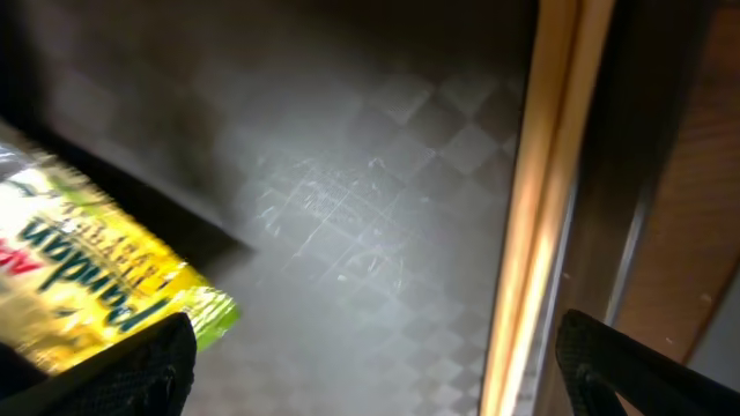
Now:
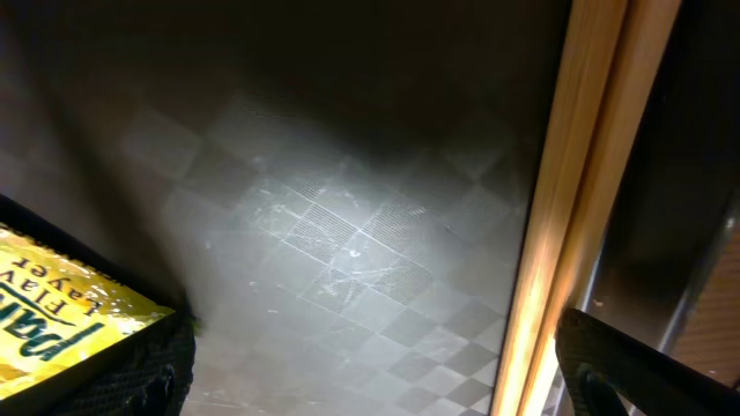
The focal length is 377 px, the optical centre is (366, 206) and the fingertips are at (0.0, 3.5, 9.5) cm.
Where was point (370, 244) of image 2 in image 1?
[389, 226]
